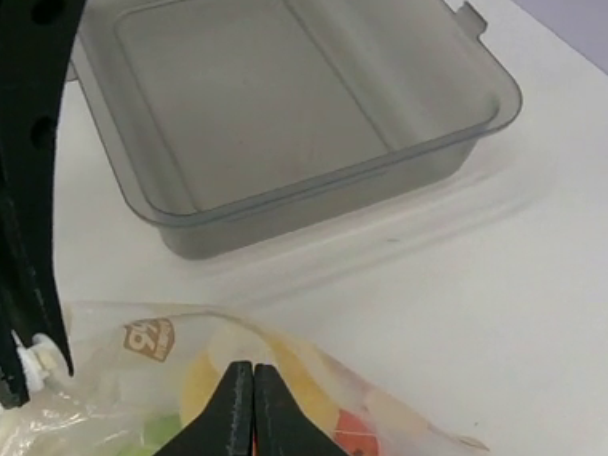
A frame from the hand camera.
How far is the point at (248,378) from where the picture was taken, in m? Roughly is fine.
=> I'd say 0.13 m.
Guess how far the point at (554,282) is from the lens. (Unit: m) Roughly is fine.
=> The depth is 0.50 m.
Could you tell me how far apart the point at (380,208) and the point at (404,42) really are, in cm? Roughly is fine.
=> Best guess: 17 cm.
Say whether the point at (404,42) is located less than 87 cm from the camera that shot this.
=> yes
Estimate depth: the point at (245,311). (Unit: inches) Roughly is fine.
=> 18 in from the camera.
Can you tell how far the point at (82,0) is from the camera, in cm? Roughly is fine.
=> Estimated at 13 cm.
